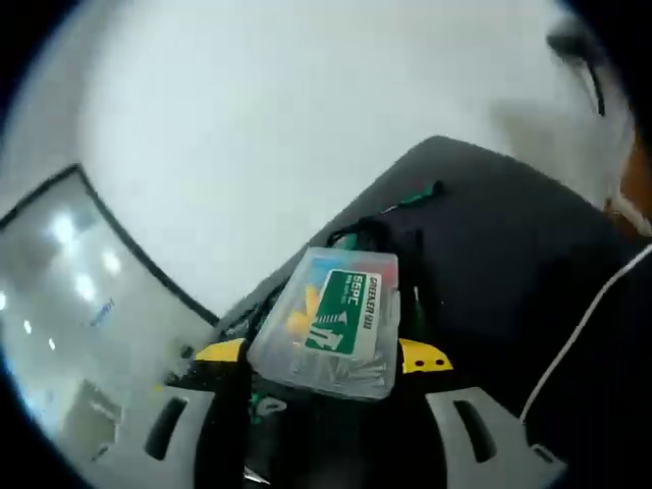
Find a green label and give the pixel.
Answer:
(331, 317)

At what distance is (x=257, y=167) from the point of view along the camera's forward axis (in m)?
0.553

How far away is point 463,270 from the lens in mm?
147

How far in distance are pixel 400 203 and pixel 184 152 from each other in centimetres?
65.6

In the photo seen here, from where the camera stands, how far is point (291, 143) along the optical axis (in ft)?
1.648

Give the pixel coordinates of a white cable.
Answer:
[576,333]

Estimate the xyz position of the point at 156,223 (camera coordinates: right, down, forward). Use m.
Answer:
(-0.740, -0.095, 0.744)

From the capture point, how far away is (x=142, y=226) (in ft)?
2.551

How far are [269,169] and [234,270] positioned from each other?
44.2cm

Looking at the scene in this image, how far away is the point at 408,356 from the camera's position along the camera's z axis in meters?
0.082

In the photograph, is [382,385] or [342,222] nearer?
[382,385]

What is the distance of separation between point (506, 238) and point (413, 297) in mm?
96

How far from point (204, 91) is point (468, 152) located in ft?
2.151

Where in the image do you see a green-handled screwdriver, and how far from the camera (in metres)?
[416, 196], 0.284 metres

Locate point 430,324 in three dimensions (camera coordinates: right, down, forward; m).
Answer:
(0.079, 0.059, 0.138)

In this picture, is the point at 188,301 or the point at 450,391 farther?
the point at 188,301

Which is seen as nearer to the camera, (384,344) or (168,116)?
(384,344)

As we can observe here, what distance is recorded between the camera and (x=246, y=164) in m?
0.552

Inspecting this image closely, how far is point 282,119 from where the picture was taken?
18.47 inches

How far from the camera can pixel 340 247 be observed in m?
0.293

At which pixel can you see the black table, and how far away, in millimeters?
(508, 235), 123 millimeters
